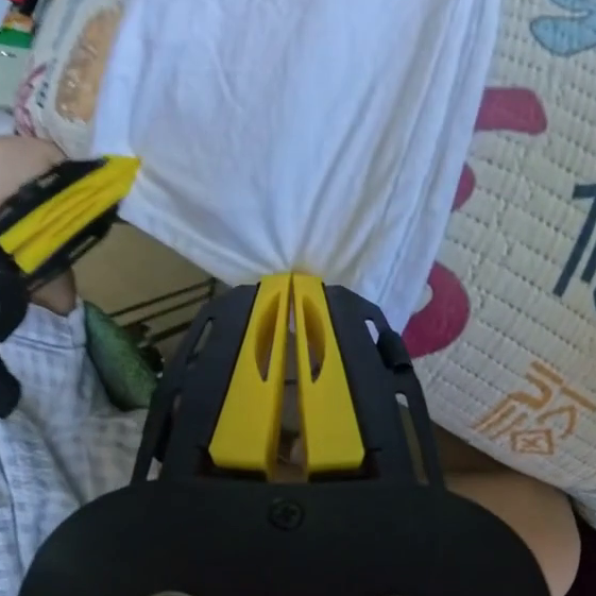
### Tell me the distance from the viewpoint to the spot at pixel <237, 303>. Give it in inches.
The depth of the spot at pixel <237, 303> is 4.0in.

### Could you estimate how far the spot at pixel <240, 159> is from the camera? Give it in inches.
From the viewpoint of this photo, the spot at pixel <240, 159> is 6.7in away.

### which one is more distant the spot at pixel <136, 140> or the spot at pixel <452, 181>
Of the spot at pixel <136, 140> and the spot at pixel <452, 181>, the more remote from the camera is the spot at pixel <136, 140>.

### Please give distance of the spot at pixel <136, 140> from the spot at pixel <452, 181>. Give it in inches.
A string stretched from the spot at pixel <136, 140> to the spot at pixel <452, 181> would measure 9.4in.

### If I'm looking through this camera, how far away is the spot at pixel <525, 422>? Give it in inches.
The z-distance from the camera to the spot at pixel <525, 422> is 5.2in.

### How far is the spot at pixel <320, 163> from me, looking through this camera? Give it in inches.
The camera's distance to the spot at pixel <320, 163> comes out to 5.9in.

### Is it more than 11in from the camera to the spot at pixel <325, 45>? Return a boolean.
False

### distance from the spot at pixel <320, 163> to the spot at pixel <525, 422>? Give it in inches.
The 3D distance between the spot at pixel <320, 163> and the spot at pixel <525, 422> comes to 7.3in.

